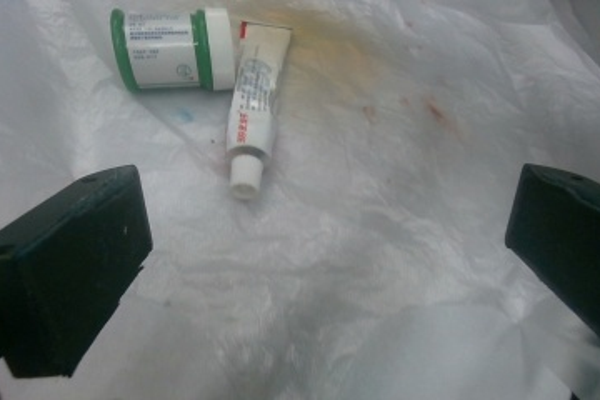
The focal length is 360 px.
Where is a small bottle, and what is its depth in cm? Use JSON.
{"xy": [174, 47], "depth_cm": 17.6}
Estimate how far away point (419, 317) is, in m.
0.163
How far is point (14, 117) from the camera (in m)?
0.175
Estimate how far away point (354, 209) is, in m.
0.184
